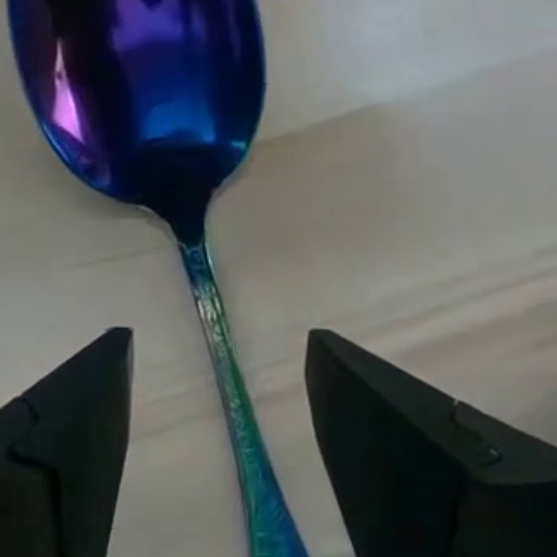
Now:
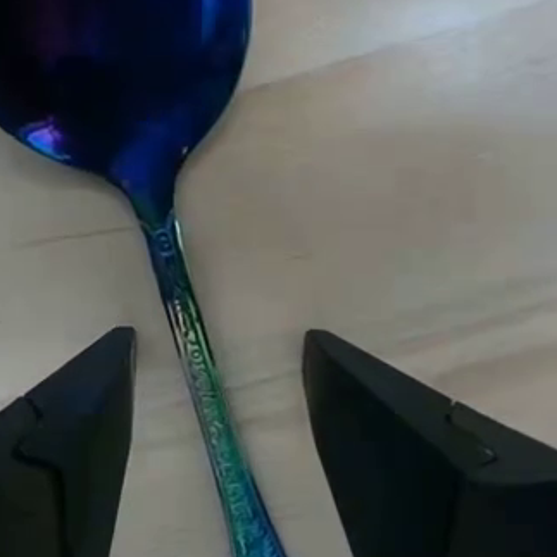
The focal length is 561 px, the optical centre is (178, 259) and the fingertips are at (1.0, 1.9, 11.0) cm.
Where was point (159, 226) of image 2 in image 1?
[193, 245]
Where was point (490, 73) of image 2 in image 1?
[448, 122]
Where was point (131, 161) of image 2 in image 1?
[170, 193]
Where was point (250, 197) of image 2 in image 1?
[267, 220]
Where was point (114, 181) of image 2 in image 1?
[155, 209]
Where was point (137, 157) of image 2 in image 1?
[174, 190]
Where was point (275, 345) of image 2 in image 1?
[285, 334]
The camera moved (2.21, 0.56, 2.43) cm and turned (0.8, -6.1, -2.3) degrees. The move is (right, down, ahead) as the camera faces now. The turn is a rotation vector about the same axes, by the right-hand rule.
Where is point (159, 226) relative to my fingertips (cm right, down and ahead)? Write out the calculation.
Match in image 1: (193, 245)
Lens distortion: small
Without the rotation = (193, 245) rotated by (-0.8, 6.1, 2.3) degrees = (254, 255)
Disparity in x = 254 − 159 = 95 px
Pixels from centre = 254 − 178 = 76 px
Depth = (focal length × move right − pixels from centre × move ahead) / disparity = (561 × 2.21 − 76 × 2.43) / 95 = (1239.81 − 184.68) / 95 = 1055.13 / 95 = 11.1 cm
Right of the camera = (x − centre x) × depth / focal length = (159 − 178) × 11.1 / 561 = -0.4 cm
Down from the camera = (y − centre y) × depth / focal length = (226 − 259) × 11.1 / 561 = -0.7 cm
From the fingertips = (right, down, depth) − fingertips = (-0.4, -0.7, 11.1) − (1.0, 1.9, 11.0) = (-1.4, -2.6, 0.1) cm
Between the fingers? no
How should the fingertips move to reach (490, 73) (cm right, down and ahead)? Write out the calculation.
Match in image 1: (448, 122)
Lens distortion: small
Without the rotation = (448, 122) rotated by (-0.8, 6.1, 2.3) degrees = (530, 135)
Disparity in y = 135 − 73 = 62 px
Pixels from centre = 135 − 259 = -124 px
Depth = (focal length × move down − pixels from centre × move ahead) / disparity = (561 × 0.56 − (-124) × 2.43) / 62 = (314.16 − (-301.32)) / 62 = 615.48 / 62 = 9.9 cm
Right of the camera = (x − centre x) × depth / focal length = (490 − 178) × 9.9 / 561 = 5.5 cm
Down from the camera = (y − centre y) × depth / focal length = (73 − 259) × 9.9 / 561 = -3.3 cm
From the fingertips = (right, down, depth) − fingertips = (5.5, -3.3, 9.9) − (1.0, 1.9, 11.0) = (4.5, -5.2, -1.1) cm
Between the fingers? no
